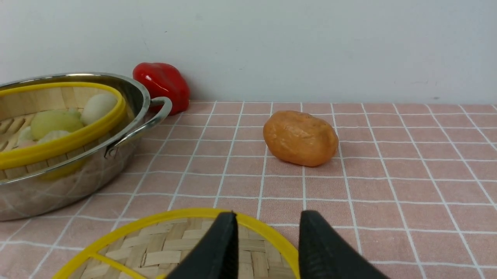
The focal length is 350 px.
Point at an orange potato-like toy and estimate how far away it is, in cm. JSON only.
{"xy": [301, 138], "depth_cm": 40.7}
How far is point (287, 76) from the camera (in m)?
0.57
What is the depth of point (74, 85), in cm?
51.0
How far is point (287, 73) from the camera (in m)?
0.57
